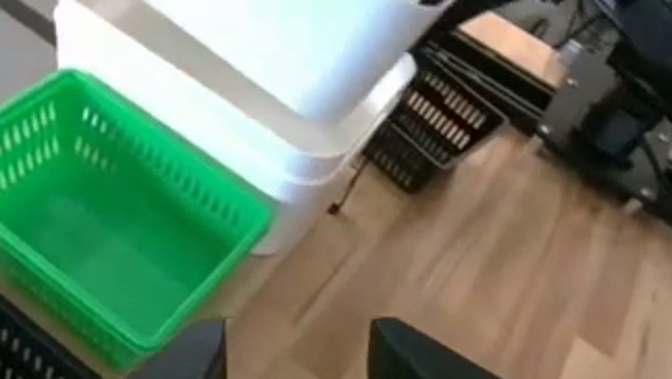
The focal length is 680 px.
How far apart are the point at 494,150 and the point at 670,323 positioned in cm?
21.2

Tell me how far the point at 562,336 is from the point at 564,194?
168 mm

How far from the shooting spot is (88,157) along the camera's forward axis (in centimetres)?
43.6

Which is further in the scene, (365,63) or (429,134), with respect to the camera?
(429,134)

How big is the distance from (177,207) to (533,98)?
1.519 ft

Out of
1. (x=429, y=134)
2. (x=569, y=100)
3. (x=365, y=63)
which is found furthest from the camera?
(x=569, y=100)

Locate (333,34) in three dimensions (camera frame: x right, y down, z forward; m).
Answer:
(-0.002, -0.073, 0.328)

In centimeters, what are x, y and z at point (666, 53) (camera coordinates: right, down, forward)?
(27.7, -11.4, 61.9)

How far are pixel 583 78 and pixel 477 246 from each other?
0.990ft

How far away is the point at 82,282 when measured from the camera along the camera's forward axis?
0.389 m

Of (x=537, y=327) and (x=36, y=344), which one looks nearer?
(x=36, y=344)

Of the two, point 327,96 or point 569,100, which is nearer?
point 327,96

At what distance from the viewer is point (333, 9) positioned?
1.053 ft

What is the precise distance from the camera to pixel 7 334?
0.304 m

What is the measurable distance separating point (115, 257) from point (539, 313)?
13.15 inches

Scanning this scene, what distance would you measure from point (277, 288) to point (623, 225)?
0.365 meters

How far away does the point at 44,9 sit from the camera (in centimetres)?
188.0

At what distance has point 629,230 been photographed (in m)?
0.667

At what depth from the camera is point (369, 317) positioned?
485 mm

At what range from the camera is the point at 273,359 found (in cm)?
43.3

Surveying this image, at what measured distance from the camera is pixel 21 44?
1753 mm

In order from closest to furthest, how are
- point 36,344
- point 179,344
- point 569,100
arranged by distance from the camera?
1. point 179,344
2. point 36,344
3. point 569,100

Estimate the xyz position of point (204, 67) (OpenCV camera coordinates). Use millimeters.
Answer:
(-81, -74, 411)
